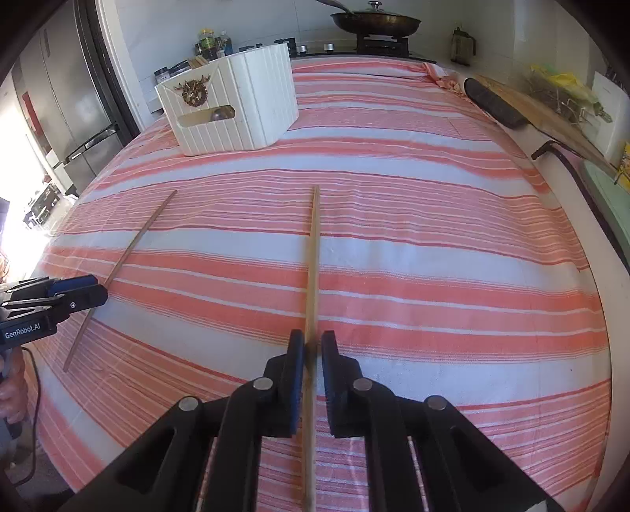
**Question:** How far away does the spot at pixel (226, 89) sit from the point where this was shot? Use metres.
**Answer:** 0.191 metres.

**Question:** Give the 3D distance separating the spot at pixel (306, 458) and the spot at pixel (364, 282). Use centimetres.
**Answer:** 10.7 centimetres.

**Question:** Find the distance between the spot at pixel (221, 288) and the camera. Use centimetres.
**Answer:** 15.8 centimetres.

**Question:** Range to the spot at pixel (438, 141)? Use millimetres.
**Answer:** 234 millimetres.

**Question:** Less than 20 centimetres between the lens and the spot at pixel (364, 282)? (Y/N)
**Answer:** Y.

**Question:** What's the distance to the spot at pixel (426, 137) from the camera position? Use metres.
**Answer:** 0.239 metres.

